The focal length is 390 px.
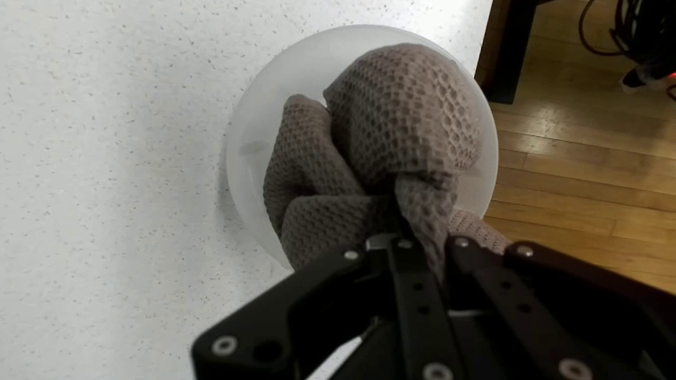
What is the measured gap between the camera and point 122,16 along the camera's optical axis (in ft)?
1.101

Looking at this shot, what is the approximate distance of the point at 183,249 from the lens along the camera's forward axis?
395 mm

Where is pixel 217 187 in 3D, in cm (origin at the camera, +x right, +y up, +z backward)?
(-12.0, 0.3, -37.7)

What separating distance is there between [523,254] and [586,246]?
4.618ft

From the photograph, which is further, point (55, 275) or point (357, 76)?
point (55, 275)

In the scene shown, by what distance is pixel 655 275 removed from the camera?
52.06 inches

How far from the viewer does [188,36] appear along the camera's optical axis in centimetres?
34.0

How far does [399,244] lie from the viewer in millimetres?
128

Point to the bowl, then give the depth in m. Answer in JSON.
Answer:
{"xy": [251, 127], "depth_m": 0.328}

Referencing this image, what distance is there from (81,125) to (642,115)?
144.0cm

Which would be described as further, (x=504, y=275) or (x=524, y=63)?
(x=524, y=63)

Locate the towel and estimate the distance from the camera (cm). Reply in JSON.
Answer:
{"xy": [401, 110], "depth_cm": 13.7}

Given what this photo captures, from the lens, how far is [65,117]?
1.174ft

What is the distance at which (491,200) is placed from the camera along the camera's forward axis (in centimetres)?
124.8

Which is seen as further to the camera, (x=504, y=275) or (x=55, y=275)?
(x=55, y=275)

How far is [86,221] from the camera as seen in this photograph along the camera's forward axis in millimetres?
385

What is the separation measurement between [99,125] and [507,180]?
1.152 metres

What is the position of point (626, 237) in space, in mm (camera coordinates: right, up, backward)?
(948, -156, -1286)

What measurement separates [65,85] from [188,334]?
10.86 inches
